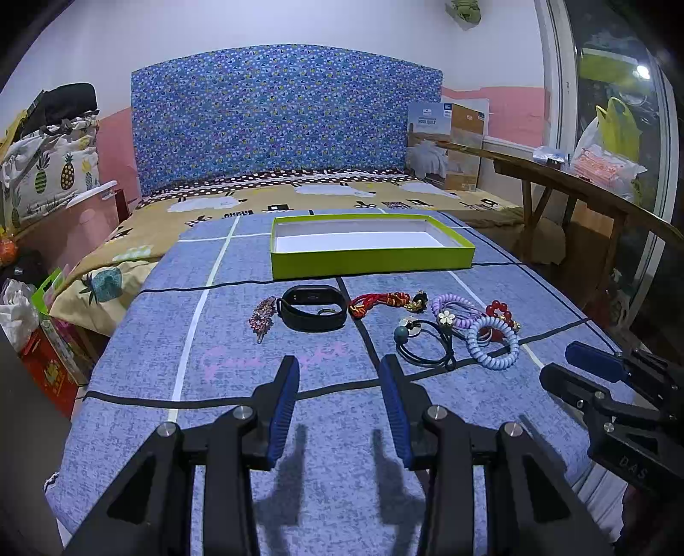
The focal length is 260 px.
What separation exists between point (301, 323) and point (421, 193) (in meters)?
1.123

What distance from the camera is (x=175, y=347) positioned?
20.0 cm

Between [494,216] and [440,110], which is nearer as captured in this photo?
[494,216]

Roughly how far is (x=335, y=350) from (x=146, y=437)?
164 millimetres

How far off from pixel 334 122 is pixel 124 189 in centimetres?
131.3

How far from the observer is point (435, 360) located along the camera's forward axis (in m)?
0.203

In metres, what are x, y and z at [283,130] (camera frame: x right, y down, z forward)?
(-0.311, -0.920, 1.255)

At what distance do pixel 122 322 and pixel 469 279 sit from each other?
428mm

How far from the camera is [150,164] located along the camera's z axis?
1080 mm

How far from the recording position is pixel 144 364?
0.176 metres

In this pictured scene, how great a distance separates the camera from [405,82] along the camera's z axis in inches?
49.23

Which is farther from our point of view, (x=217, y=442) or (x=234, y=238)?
(x=234, y=238)

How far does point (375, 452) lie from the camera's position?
0.446 feet

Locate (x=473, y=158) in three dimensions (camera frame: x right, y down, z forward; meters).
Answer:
(0.800, -0.799, 1.261)

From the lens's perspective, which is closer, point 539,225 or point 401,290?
point 401,290

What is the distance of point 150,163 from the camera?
3.531ft

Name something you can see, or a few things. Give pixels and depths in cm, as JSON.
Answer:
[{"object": "jewelry", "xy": [401, 334], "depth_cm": 22.1}]

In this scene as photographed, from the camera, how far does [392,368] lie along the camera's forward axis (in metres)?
0.107
